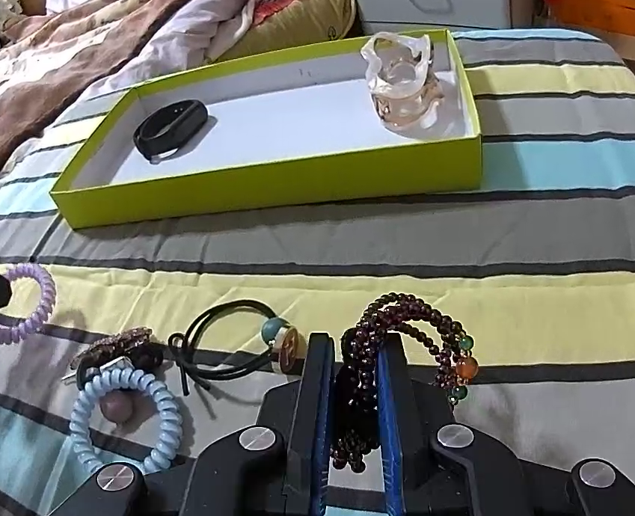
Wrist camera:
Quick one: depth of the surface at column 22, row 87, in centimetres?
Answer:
74.6 centimetres
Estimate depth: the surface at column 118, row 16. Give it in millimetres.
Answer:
1066 millimetres
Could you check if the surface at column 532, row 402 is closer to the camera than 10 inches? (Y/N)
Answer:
Y
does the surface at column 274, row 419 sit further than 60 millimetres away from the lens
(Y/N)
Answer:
Y
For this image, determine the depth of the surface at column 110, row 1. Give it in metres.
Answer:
1.162 metres
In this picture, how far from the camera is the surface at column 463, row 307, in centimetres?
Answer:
18.7 centimetres
